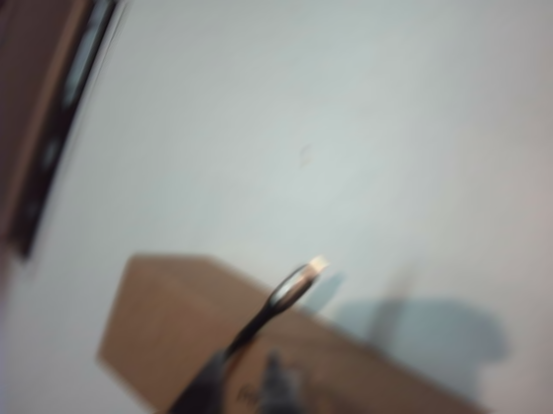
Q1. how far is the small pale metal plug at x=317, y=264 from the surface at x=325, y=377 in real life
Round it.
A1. 2 inches.

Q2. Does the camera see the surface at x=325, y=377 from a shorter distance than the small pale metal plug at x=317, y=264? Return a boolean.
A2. True

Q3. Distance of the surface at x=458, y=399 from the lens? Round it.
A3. 7 inches.

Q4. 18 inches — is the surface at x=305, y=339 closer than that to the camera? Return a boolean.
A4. True

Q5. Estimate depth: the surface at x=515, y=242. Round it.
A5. 8 inches.

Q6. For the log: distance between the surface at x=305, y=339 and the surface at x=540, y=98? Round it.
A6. 7 inches.

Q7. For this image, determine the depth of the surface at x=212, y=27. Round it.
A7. 13 inches.

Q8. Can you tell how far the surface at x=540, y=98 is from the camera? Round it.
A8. 8 inches.

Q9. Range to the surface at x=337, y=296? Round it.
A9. 9 inches.

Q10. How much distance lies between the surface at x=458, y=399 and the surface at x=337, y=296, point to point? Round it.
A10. 3 inches.

